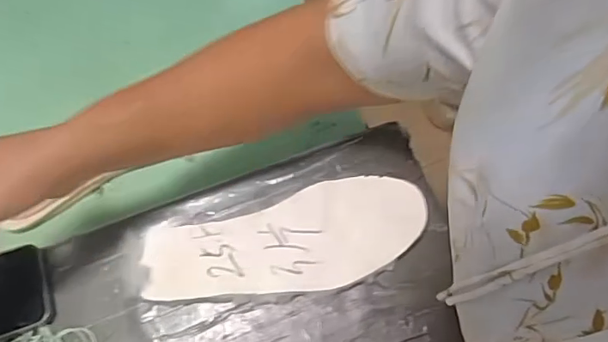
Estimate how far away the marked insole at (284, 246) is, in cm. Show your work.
Edge pixels: (140, 260), (428, 215)
Physical span: about 26.6 cm
Span in pixels = sqrt((428 - 140)^2 + (260 - 215)^2) = 291 px
Focal length: about 490 px
Depth = focal length * physical span / span in pixels = 490 * 26.6 / 291 = 44.8 cm
